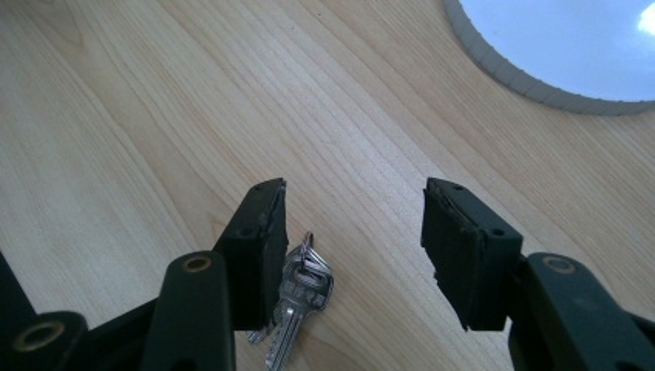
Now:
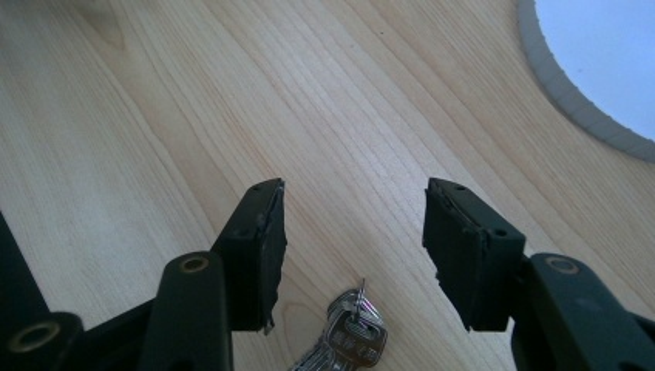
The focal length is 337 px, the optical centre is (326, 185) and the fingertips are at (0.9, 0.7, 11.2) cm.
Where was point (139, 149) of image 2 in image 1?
[104, 139]
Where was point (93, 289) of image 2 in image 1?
[79, 289]
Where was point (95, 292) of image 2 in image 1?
[81, 292]
